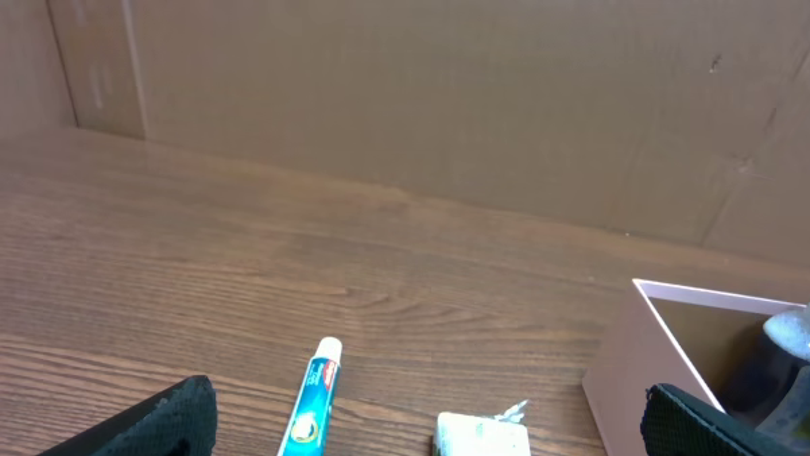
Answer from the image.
Operator: Is the bottle at column 791, row 393 to the gripper's left or to its right?
Robot: right
Operator: Given the gripper's current pointing direction, how far ahead of the fingertips is the bottle at column 791, row 393 (inches)? No need to be exact. Leave out the unit.
Robot: 5
